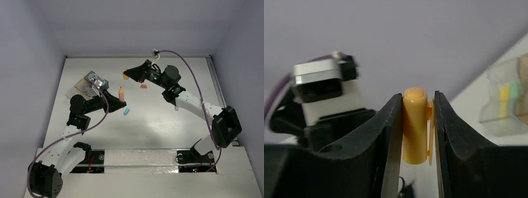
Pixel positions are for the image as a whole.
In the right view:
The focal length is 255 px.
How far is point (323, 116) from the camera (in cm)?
25.4
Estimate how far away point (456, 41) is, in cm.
70.4
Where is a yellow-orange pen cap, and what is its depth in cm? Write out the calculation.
Location: (414, 125)
Edges: (403, 125), (430, 126)
Span in the image = sqrt((430 - 403)^2 + (126 - 125)^2) = 27 px
Real span ≈ 1.0 cm
Depth = focal length * real span / span in the image = 255 * 1.0 / 27 = 9.4 cm
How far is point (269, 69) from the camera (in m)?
0.63
